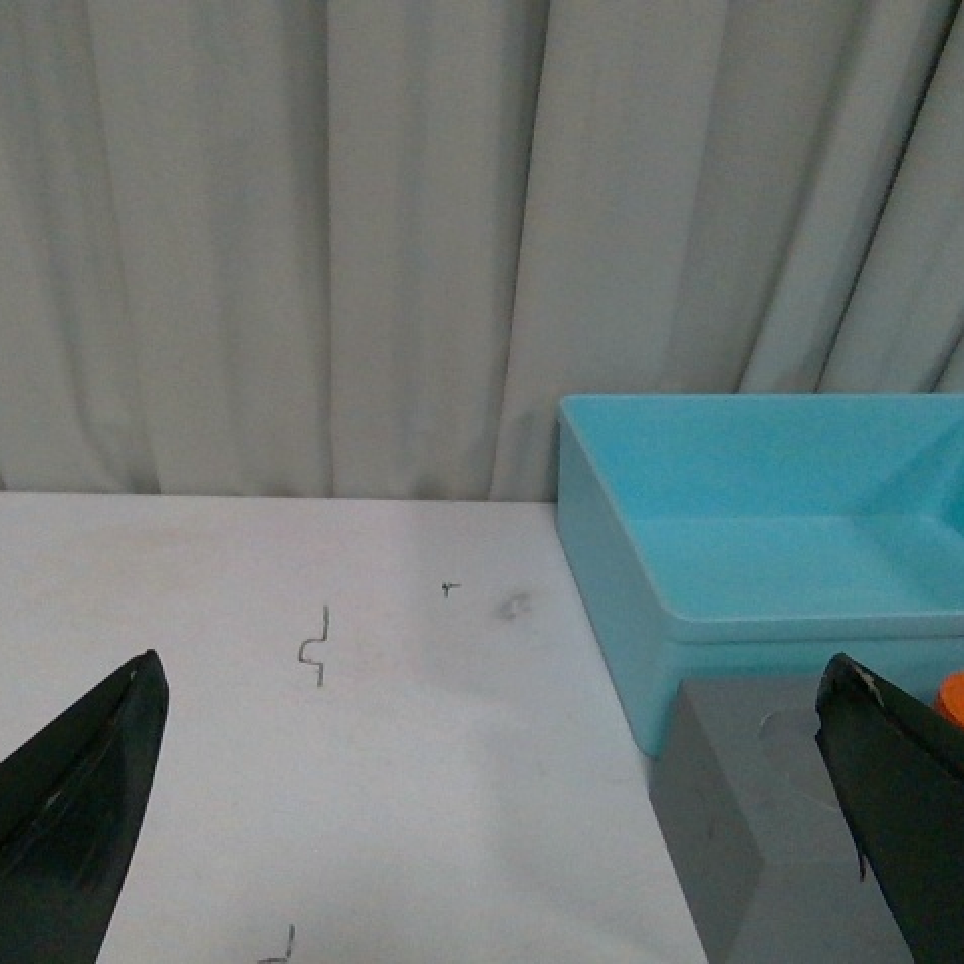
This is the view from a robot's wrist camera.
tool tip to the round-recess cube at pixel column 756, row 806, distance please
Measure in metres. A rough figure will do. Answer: approximately 0.24 m
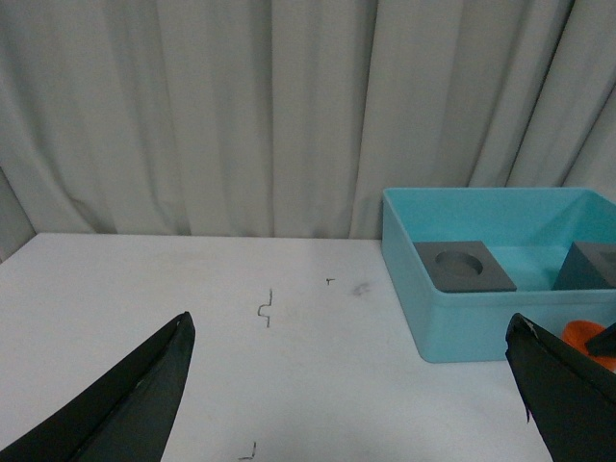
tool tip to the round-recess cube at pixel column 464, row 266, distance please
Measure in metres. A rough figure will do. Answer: approximately 0.37 m
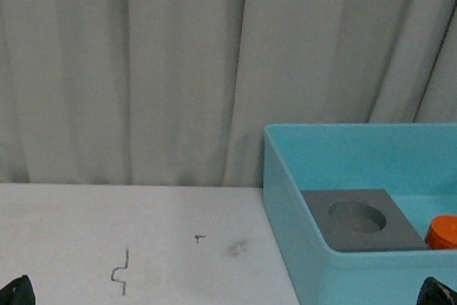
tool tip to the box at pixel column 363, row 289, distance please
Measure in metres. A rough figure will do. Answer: approximately 0.31 m
